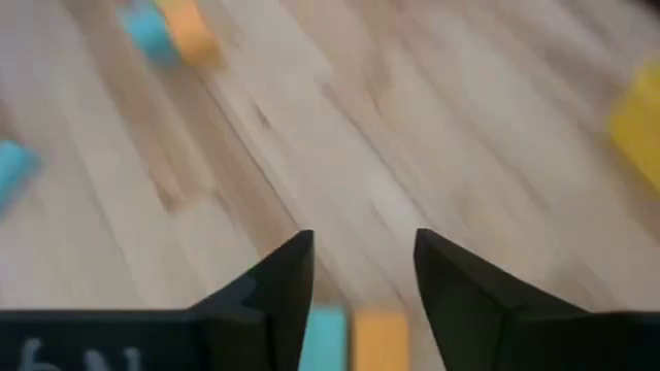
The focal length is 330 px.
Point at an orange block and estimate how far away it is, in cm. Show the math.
Location: (382, 351)
Opposite edges: (353, 340), (408, 340)
Size in the image = 408 − 353 = 55 px
Physical size ≈ 3.4 cm
Distance from the camera = focal length × physical size ÷ size in the image = 330 × 3.4 ÷ 55 = 20.4 cm
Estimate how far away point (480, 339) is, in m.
0.066
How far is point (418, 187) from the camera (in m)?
0.234
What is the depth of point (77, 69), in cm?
29.5
